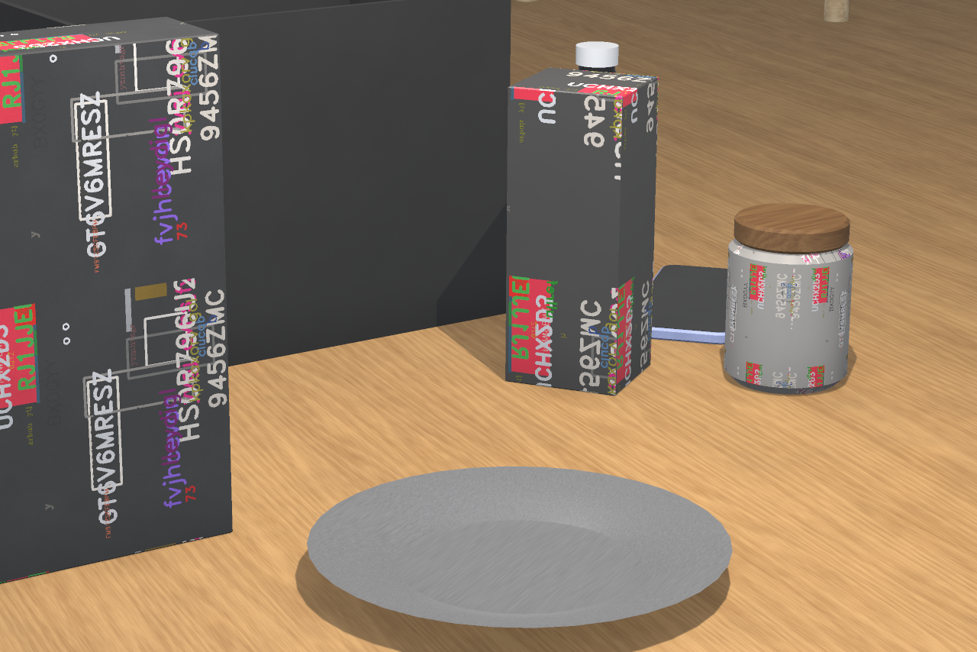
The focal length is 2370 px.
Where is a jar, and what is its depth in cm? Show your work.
Position in the image: (788, 298)
Endpoints: (784, 393), (792, 203)
Size in the image = sqrt((792 - 784)^2 + (393 - 203)^2) = 190 px
True size ≈ 11.9 cm
Depth = focal length * true size / size in the image = 2370 * 11.9 / 190 = 148.4 cm
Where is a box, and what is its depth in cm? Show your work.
Position in the image: (580, 228)
Endpoints: (574, 390), (583, 70)
Size in the image = sqrt((583 - 574)^2 + (390 - 70)^2) = 320 px
True size ≈ 19.5 cm
Depth = focal length * true size / size in the image = 2370 * 19.5 / 320 = 144.4 cm
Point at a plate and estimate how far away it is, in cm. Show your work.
Position in the image: (519, 547)
Endpoints: (307, 547), (731, 547)
Size in the image = 731 - 307 = 424 px
True size ≈ 20.8 cm
Depth = focal length * true size / size in the image = 2370 * 20.8 / 424 = 116.3 cm
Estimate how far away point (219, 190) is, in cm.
117.4
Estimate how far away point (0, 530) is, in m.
1.15
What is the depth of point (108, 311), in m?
1.16
